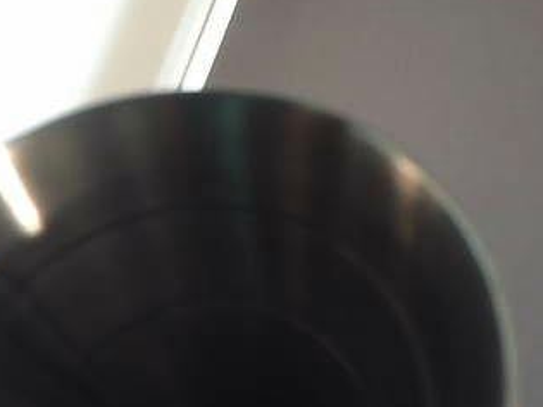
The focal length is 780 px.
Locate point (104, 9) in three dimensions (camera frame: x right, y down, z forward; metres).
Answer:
(-0.098, -0.114, 0.461)

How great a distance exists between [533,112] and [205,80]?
8.99 inches

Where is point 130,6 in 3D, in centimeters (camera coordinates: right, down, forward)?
(-8.7, -12.2, 48.2)

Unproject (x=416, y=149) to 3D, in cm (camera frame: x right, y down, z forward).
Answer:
(9.1, -3.4, 48.9)

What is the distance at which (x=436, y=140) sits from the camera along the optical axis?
1.588ft

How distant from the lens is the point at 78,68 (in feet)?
1.52

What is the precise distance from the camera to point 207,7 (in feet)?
1.84

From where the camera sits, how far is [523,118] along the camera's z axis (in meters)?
0.46

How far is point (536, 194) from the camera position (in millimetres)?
459

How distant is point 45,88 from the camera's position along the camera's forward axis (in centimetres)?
44.5

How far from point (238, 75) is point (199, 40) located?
0.05 m

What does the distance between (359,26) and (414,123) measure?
76mm

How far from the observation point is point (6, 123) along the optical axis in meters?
0.43

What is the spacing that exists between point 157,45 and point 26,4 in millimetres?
132

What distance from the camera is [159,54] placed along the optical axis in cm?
53.3

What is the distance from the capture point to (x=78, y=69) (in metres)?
0.46
